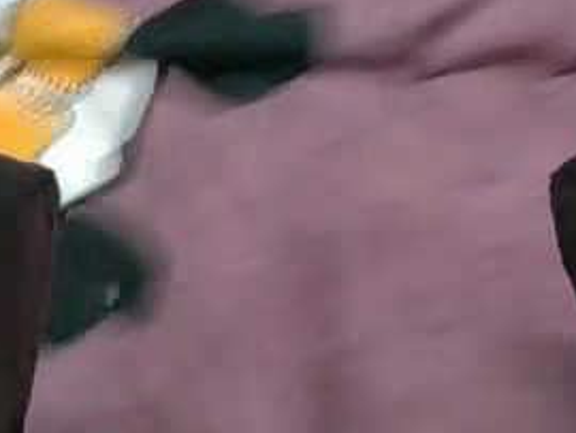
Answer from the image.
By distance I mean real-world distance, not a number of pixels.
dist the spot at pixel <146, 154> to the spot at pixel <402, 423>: 8.5 cm
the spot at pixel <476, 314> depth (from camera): 15.6 cm
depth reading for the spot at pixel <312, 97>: 19.8 cm
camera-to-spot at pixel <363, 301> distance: 16.1 cm
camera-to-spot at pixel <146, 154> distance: 19.4 cm
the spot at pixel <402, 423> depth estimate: 14.5 cm
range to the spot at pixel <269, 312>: 16.3 cm
